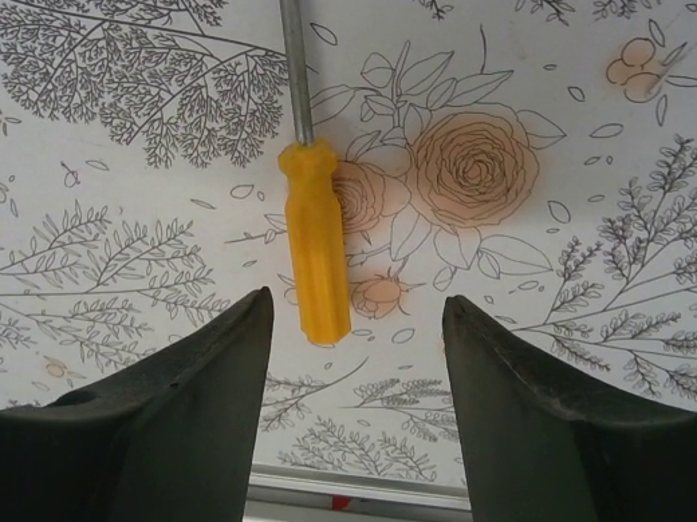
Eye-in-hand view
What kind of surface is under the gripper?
It is a pale surface printed with line drawings of flowers, leaves and branches.
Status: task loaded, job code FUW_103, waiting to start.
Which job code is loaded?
FUW_103
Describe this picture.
A screwdriver with a yellow handle lies on a pale floral-patterned surface, with two dark gripper fingers reaching in from the bottom.
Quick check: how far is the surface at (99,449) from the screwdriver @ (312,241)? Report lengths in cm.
I'd say 11.1 centimetres.
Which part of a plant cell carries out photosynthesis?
The chloroplast
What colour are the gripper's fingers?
The gripper's fingers are black.
